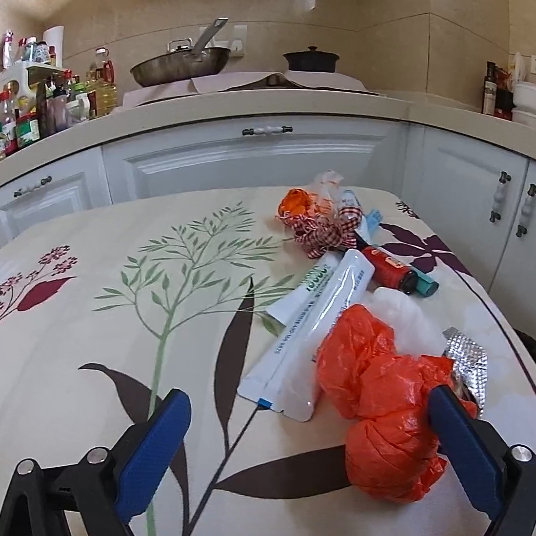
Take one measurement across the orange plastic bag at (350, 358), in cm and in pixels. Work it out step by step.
Actual size ≈ 4.3 cm
Edge pixels: (328, 395), (376, 318)
Size in the image = √((376 − 328)² + (395 − 318)²) = 91 px
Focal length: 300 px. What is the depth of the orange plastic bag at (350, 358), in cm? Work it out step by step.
Distance from the camera = focal length × actual size ÷ size in the image = 300 × 4.3 ÷ 91 = 14.2 cm
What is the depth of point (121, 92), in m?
0.633
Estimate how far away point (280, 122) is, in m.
0.598
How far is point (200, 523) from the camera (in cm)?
9.9
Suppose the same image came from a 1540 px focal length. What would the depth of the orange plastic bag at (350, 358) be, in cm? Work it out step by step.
Distance from the camera = focal length × actual size ÷ size in the image = 1540 × 4.3 ÷ 91 = 72.8 cm
